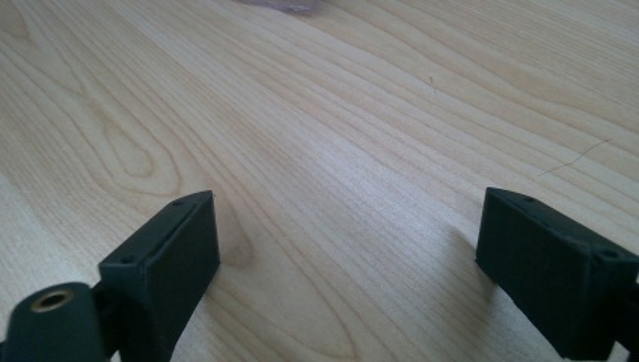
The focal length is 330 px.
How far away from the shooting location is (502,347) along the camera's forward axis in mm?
86

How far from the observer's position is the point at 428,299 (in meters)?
0.09

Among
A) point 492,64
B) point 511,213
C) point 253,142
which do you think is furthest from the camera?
point 492,64

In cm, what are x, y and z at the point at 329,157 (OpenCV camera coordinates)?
(0.4, -0.8, 11.7)

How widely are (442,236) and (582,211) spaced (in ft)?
0.16

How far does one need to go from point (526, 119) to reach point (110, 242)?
15.3cm

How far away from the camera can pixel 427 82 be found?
13.6 centimetres

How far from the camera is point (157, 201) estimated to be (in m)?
0.11

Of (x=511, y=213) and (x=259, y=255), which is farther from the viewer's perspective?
(x=259, y=255)

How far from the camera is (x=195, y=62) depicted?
0.14m

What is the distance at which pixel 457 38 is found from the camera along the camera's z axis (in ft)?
0.49

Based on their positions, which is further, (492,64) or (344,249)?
(492,64)

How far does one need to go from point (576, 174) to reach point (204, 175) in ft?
0.42

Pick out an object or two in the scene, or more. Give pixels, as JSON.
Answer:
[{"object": "film", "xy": [282, 5]}]

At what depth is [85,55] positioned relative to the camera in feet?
0.47

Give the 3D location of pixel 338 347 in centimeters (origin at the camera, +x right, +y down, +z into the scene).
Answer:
(0.5, 4.4, 8.6)

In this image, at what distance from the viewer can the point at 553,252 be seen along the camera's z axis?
0.208ft

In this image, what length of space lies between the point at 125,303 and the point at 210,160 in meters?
0.07
